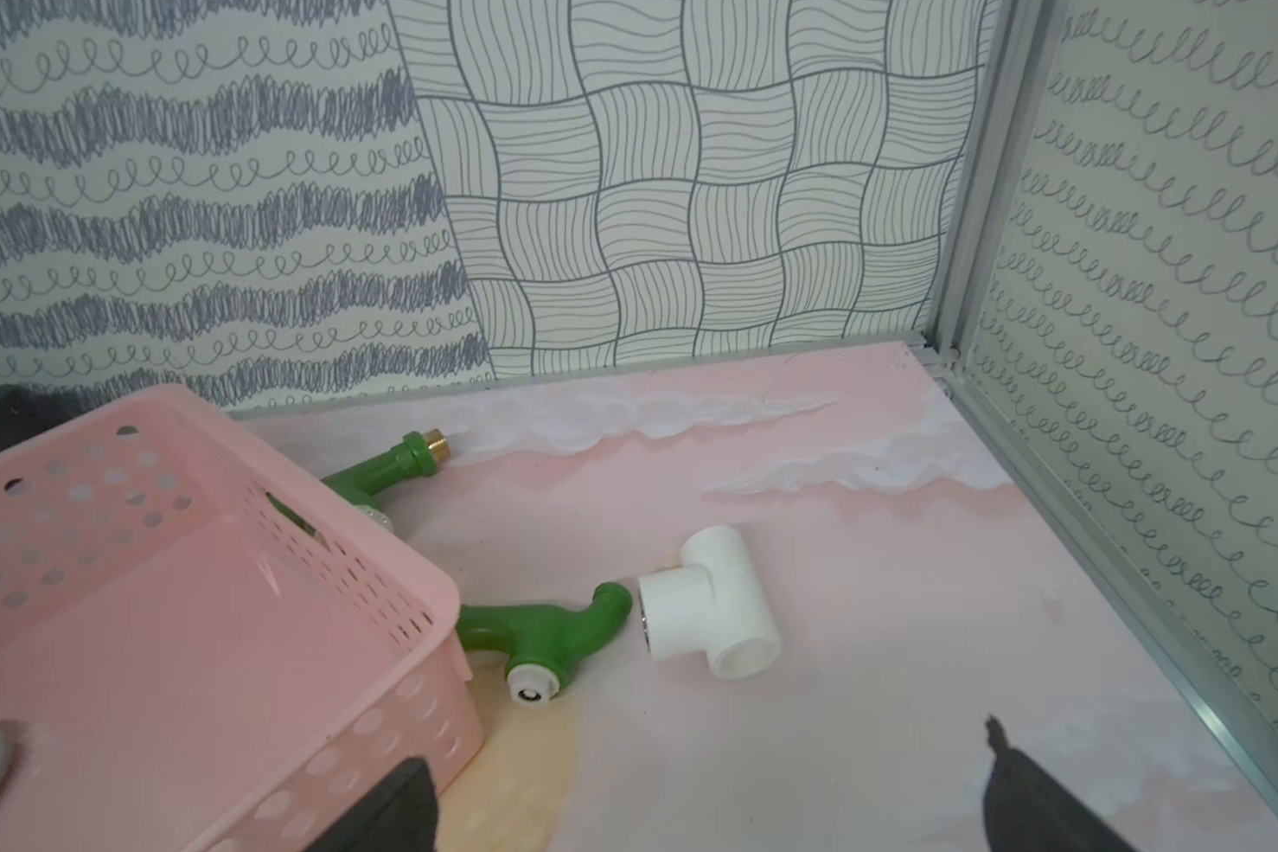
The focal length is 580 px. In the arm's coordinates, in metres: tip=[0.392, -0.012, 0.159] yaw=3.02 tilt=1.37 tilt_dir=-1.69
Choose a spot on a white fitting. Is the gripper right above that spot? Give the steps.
White fitting: at (705, 605)
Going straight down, the gripper lands: below the picture
Error right in the picture ≈ -0.004 m
Error up in the picture ≈ 0.129 m
Picture right, in the arm's axes = (cos(yaw), sin(yaw)) = (cos(3.02), sin(3.02)) = (-0.993, 0.121)
Picture up, in the arm's axes = (-sin(yaw), cos(yaw)) = (-0.121, -0.993)
Move = error right × picture right + error up × picture up = -0.004 × (-0.993, 0.121) + 0.129 × (-0.121, -0.993) = (-0.012, -0.129) m
New position = tip + move = (0.392, -0.012) + (-0.012, -0.129) = (0.380, -0.141) m
Length of the move = √((-0.012)² + (-0.129)²) = 0.130 m
Lined up (within 0.02 m)? 0.130 ≥ 0.02, so no
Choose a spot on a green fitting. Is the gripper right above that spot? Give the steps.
Green fitting: at (543, 637)
Going straight down, the gripper lands: below the picture
Error right in the picture ≈ -0.079 m
Error up in the picture ≈ 0.121 m
Picture right, in the arm's axes = (cos(yaw), sin(yaw)) = (cos(3.02), sin(3.02)) = (-0.993, 0.121)
Picture up, in the arm's axes = (-sin(yaw), cos(yaw)) = (-0.121, -0.993)
Move = error right × picture right + error up × picture up = -0.079 × (-0.993, 0.121) + 0.121 × (-0.121, -0.993) = (0.064, -0.130) m
New position = tip + move = (0.392, -0.012) + (0.064, -0.130) = (0.456, -0.142) m
Length of the move = √(0.064² + (-0.130)²) = 0.145 m
Lined up (within 0.02 m)? 0.145 ≥ 0.02, so no
